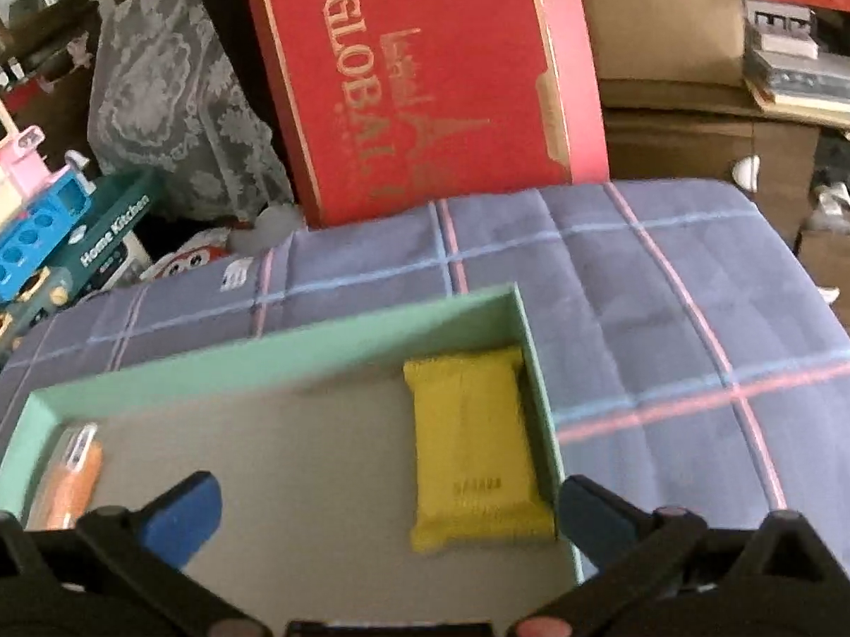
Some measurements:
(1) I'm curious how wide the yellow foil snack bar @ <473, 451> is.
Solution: 60 mm
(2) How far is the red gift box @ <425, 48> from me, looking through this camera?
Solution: 445 mm
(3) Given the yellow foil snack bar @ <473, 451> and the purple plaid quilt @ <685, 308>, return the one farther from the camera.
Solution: The purple plaid quilt
